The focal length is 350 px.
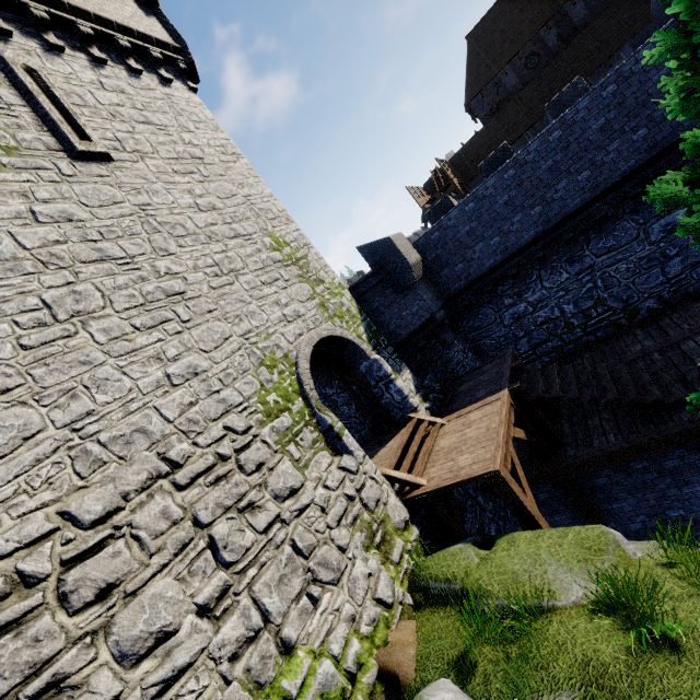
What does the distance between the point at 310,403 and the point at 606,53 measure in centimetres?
3666

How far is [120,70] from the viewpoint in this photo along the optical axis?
9344 millimetres

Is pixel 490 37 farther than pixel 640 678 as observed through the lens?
Yes

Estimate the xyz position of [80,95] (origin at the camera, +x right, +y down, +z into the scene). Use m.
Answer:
(-6.10, -5.75, 7.91)

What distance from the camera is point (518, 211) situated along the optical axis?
464 inches

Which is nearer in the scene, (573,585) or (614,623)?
(614,623)

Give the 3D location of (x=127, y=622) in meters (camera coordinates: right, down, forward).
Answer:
(-2.40, 2.95, 3.78)

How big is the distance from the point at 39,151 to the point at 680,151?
50.5 feet

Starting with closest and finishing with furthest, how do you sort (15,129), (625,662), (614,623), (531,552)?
(625,662)
(614,623)
(531,552)
(15,129)

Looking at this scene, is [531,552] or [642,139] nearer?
[531,552]

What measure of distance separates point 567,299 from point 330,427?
10.2m

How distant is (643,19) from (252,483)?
39863mm

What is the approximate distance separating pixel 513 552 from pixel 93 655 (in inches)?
231

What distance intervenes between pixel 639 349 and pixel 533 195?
19.0 feet

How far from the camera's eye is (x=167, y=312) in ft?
21.9

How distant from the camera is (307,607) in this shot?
505 cm

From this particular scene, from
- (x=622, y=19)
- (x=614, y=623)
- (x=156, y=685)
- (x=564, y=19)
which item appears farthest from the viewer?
(x=564, y=19)

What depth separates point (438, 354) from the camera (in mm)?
13047

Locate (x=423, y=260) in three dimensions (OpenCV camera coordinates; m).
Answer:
(2.91, -3.51, 13.77)

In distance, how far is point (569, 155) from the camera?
421 inches

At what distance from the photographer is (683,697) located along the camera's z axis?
11.6 feet

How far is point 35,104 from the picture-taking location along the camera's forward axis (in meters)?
6.89

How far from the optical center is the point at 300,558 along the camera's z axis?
552 centimetres
